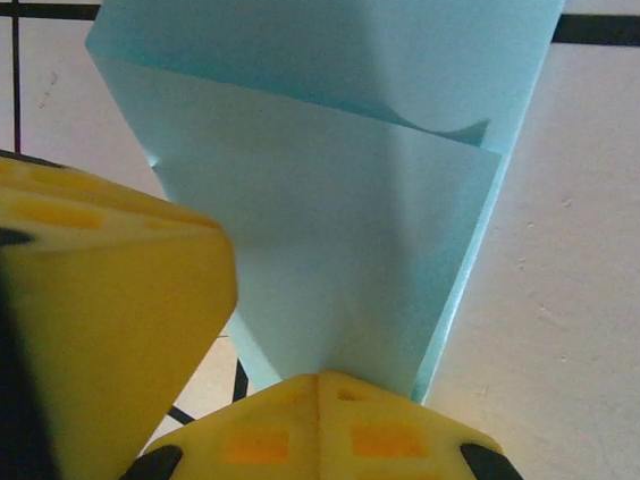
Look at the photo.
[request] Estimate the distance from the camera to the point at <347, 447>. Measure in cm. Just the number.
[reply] 6.4
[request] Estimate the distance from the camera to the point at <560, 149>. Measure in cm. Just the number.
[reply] 6.7
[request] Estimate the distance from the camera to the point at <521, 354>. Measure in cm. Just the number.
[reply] 7.4
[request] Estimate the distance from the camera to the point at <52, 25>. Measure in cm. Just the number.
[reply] 12.2
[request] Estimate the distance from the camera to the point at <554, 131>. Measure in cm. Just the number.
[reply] 6.7
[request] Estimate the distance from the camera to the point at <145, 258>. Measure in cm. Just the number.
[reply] 5.7
